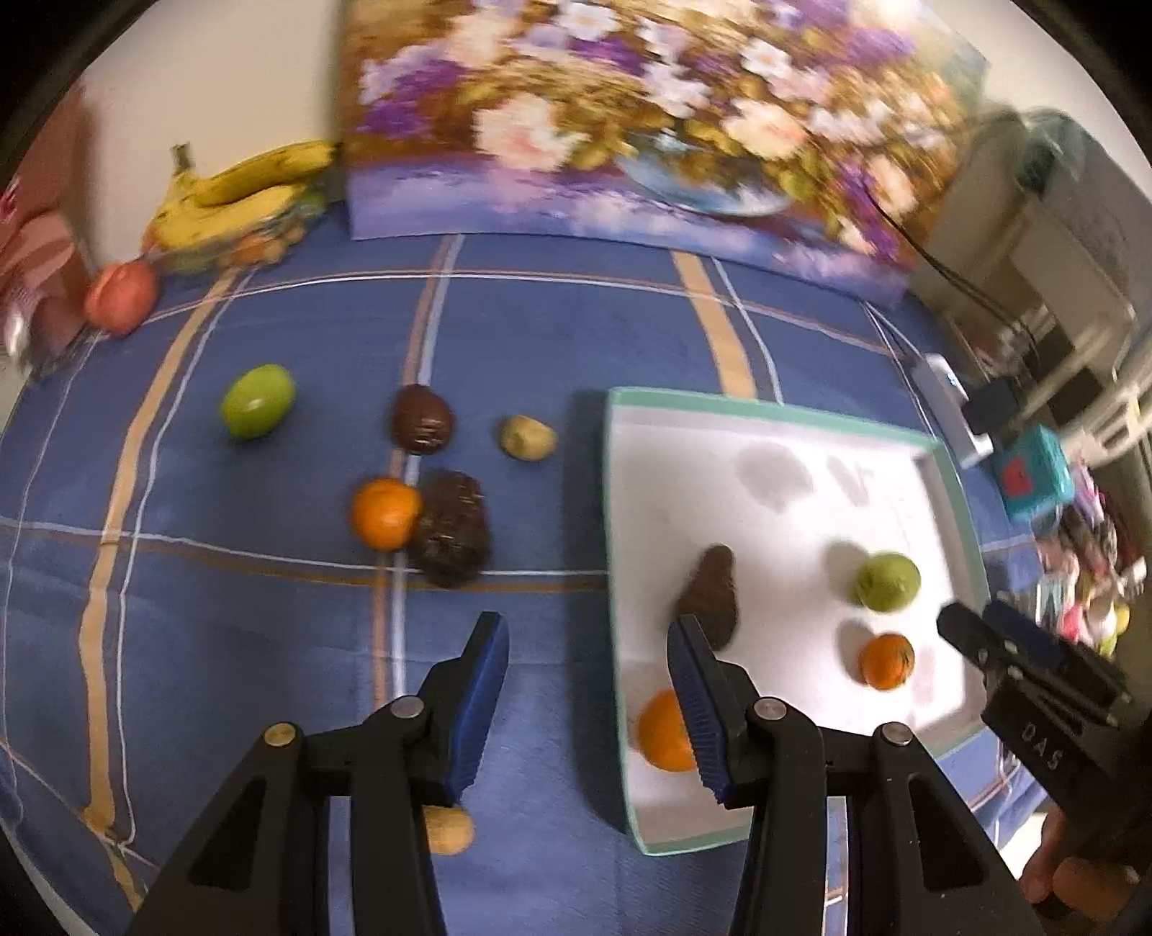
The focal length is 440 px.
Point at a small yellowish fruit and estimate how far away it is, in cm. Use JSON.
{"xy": [528, 438], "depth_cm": 22.4}
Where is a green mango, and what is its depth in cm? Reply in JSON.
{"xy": [888, 582], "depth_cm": 20.6}
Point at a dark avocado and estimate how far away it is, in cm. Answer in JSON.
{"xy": [710, 598], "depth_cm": 19.2}
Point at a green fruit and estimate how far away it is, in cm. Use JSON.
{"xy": [258, 400], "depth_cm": 19.9}
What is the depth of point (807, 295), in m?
0.367
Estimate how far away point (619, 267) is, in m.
0.324
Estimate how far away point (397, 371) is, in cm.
24.8
